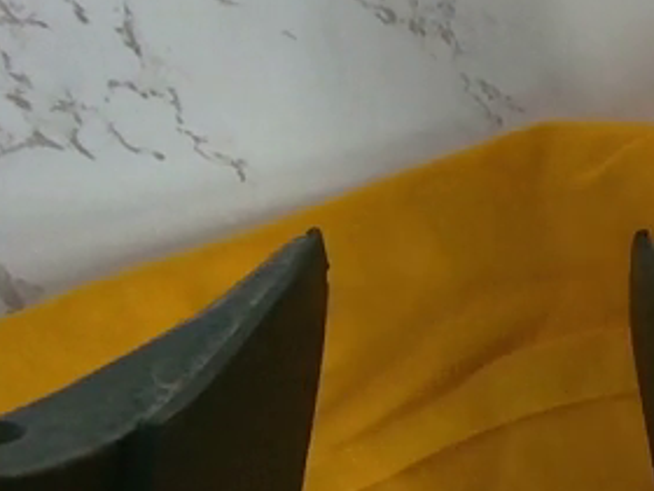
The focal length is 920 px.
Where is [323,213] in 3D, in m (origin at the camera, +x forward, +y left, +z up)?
(0.179, 0.000, 0.006)

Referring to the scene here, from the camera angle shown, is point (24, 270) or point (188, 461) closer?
point (188, 461)

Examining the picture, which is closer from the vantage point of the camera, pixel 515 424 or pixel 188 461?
pixel 188 461

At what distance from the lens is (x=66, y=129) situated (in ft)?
0.61

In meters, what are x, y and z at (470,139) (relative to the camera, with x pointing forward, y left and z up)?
(0.175, -0.028, 0.021)

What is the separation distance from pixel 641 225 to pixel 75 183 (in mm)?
109

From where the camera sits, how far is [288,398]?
0.415 ft

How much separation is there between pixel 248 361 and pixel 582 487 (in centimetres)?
9.3

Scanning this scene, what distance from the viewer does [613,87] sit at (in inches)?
6.64

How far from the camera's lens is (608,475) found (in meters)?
0.17

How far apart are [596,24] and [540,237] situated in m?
0.04

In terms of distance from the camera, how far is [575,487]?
17.2cm

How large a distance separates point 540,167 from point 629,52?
2.8 cm

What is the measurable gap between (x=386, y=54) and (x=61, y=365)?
0.08 m

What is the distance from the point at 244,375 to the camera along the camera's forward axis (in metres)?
0.10

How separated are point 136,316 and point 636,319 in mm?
92

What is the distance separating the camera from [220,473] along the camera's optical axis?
0.319 ft

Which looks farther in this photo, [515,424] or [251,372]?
[515,424]

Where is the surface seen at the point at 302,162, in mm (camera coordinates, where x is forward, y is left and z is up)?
(181, 4, 16)

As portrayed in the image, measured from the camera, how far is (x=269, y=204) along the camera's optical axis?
0.18 metres

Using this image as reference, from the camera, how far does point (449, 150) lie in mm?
176
